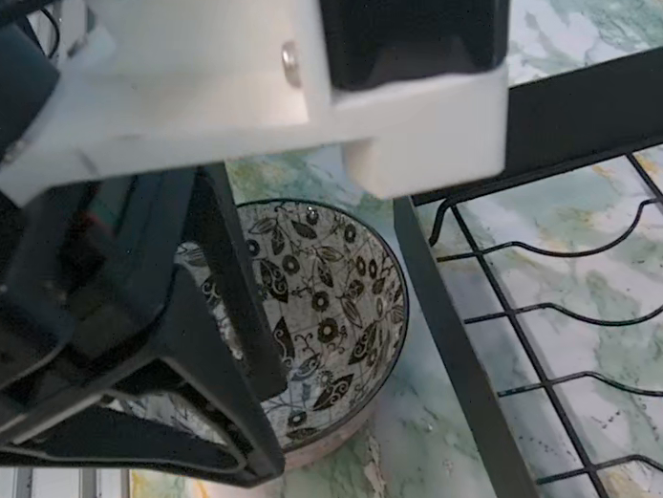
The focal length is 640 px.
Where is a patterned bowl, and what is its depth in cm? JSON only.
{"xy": [326, 265], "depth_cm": 28.1}
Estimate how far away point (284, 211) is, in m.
0.281
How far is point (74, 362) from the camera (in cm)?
13.1
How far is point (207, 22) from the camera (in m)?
0.114
